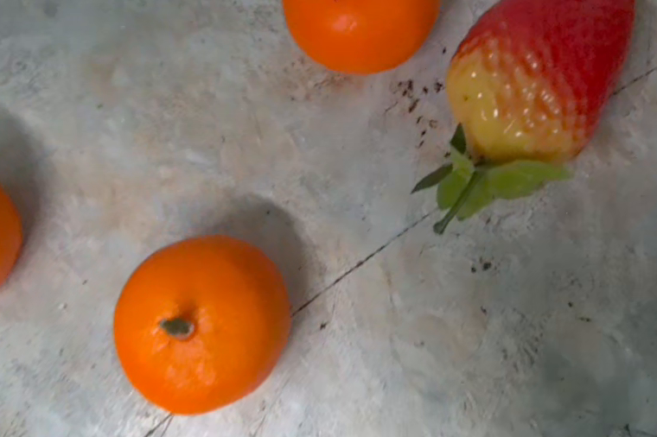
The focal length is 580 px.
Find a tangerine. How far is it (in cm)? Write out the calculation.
Pixel: (200, 324)
Edge pixels: (173, 244), (232, 401)
Size in the image = √((232 - 173)² + (401 - 244)²) = 168 px
Actual size ≈ 3.9 cm
Distance from the camera = focal length × actual size / size in the image = 580 × 3.9 / 168 = 13.5 cm
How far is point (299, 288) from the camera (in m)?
0.167
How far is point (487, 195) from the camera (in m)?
0.152
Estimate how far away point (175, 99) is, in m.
0.179
